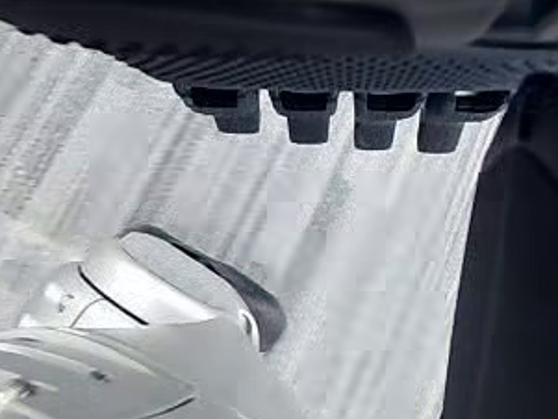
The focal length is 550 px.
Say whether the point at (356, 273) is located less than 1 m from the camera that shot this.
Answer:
Yes.
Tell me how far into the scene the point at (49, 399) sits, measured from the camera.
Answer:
It's about 0.126 m away.
